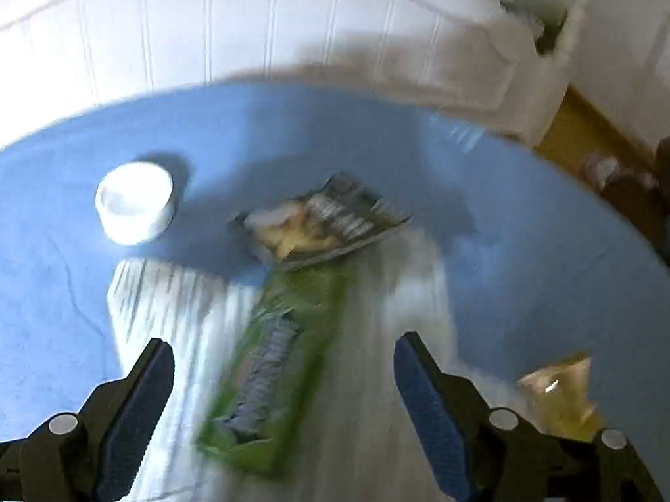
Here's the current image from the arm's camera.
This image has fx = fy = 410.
(1) If the yellow wrapper gets towed away from the middle of the image, which side goes last, left or right?
Solution: Left
(2) To protect a centred gripper from the yellow wrapper, on which side should a bumper pad go, left or right?
Solution: Right
